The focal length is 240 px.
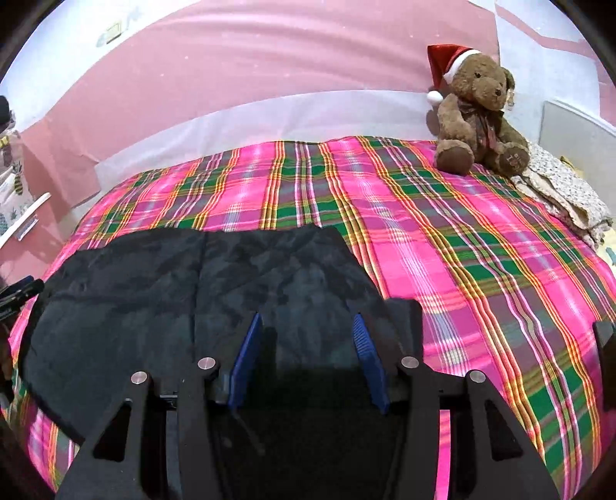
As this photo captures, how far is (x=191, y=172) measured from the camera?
63.0 centimetres

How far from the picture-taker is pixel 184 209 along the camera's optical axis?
488mm

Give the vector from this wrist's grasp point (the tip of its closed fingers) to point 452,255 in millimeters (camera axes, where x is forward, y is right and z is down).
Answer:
(167, 210, -40)

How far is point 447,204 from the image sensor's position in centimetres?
40.3

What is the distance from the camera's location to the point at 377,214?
1.269 feet

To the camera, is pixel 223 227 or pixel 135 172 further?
pixel 135 172

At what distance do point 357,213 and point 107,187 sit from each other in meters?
1.093

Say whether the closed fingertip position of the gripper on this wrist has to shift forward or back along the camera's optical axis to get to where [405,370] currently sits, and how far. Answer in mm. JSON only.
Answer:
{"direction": "back", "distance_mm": 62}

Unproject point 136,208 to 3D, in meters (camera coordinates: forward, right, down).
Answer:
(0.518, -0.465, -0.137)

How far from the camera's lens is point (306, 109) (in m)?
0.644

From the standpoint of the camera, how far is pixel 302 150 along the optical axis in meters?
0.662

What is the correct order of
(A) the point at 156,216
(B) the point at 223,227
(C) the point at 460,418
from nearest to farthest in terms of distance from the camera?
(C) the point at 460,418
(B) the point at 223,227
(A) the point at 156,216

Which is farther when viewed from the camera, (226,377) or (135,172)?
(135,172)

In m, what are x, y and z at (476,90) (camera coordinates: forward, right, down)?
(0.391, 0.462, -0.454)

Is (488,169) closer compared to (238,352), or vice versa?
(238,352)

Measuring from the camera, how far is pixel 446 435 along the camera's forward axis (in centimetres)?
12.9

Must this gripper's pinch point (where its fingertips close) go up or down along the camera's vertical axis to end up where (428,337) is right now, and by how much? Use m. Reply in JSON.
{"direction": "down", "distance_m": 0.045}

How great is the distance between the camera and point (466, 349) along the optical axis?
190 mm

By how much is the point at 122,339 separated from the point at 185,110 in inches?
31.25

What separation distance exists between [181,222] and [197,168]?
0.307 meters

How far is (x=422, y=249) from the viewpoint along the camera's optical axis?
312 mm

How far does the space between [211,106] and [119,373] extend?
79.3 cm

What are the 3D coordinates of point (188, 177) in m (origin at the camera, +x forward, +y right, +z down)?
(0.601, -0.340, -0.234)

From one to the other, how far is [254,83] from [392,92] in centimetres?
44.0

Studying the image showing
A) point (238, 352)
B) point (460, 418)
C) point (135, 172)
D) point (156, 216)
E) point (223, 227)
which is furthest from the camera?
point (135, 172)

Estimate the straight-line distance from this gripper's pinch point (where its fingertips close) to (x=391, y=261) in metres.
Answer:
0.206

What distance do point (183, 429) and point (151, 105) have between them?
953mm
